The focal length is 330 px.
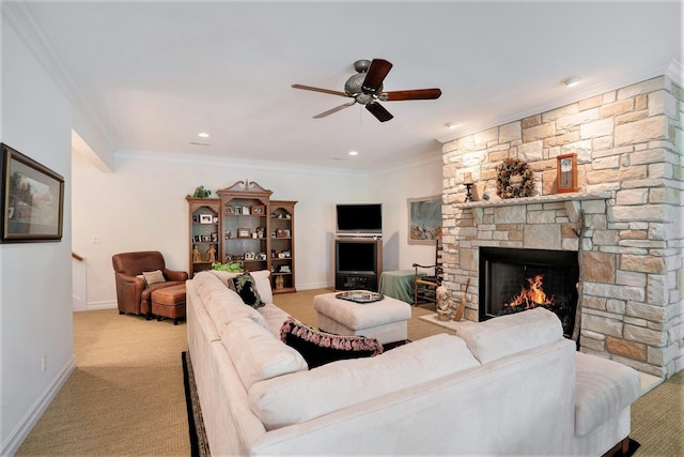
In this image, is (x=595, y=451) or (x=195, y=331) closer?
(x=595, y=451)

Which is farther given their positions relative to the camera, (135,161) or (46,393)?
(135,161)

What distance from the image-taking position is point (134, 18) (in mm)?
2010

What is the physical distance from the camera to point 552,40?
2.28m

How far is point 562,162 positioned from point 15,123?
14.3ft

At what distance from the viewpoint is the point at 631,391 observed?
1.86 metres

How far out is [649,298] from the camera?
2.75 metres

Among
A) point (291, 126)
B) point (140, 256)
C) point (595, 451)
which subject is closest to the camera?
point (595, 451)

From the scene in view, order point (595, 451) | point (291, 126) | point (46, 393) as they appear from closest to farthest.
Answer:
point (595, 451) < point (46, 393) < point (291, 126)

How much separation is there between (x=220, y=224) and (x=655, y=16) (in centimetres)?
567

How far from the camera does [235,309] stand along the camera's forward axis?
6.43 feet

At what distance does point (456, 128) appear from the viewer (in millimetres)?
4297

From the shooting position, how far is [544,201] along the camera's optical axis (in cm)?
337

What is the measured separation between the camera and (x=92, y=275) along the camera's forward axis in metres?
5.17

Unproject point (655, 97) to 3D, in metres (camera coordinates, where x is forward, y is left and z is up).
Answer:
(2.74, -2.58, 1.07)

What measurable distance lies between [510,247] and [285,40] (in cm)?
322

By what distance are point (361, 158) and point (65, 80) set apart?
169 inches

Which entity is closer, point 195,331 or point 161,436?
point 161,436

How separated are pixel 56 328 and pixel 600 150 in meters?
4.87

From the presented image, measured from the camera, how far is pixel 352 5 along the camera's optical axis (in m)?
1.91

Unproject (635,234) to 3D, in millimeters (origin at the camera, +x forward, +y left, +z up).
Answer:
(2824, -2485, -54)

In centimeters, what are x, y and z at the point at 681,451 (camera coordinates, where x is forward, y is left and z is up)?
(192, -195, -128)

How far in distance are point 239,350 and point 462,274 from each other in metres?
3.72
